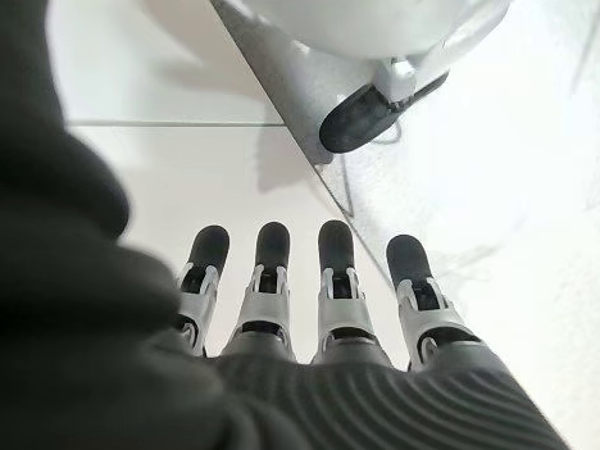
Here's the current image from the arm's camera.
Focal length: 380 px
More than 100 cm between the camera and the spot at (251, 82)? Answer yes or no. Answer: no
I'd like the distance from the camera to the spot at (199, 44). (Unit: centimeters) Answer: Around 40.8 cm.
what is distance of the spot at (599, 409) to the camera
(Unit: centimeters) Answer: It's about 52.9 cm away.
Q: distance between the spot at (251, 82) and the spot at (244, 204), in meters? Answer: Somewhere around 0.261 m.
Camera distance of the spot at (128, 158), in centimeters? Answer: Maybe 21.2 cm.
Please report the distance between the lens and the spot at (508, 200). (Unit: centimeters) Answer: That's 50.7 cm.
